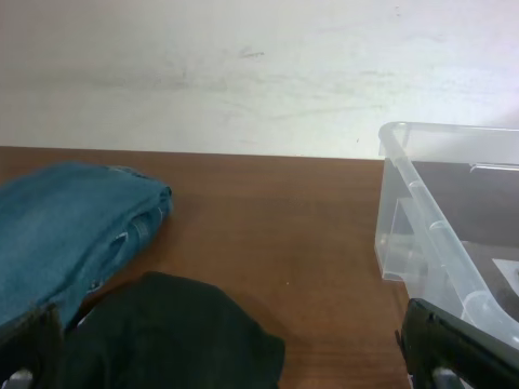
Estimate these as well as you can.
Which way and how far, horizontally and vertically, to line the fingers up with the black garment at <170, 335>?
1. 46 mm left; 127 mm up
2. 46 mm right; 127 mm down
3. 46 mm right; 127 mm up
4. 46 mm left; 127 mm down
4
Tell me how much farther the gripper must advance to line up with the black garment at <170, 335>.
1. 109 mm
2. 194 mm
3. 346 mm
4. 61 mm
1
